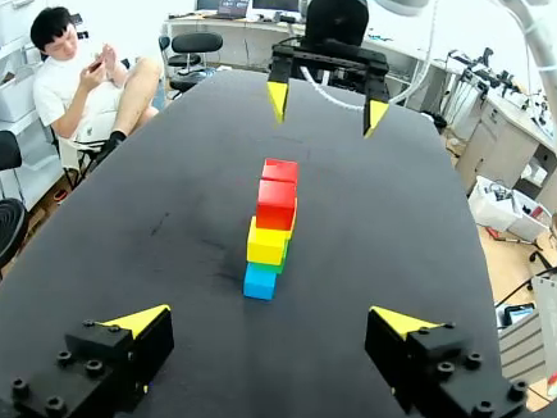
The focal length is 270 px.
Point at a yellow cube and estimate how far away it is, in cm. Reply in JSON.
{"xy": [265, 244], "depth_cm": 22.0}
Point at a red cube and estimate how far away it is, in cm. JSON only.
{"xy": [277, 194], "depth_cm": 21.9}
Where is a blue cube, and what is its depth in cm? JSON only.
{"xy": [260, 280], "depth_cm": 26.1}
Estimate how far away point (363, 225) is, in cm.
36.8
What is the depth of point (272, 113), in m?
0.574
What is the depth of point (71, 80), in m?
0.903
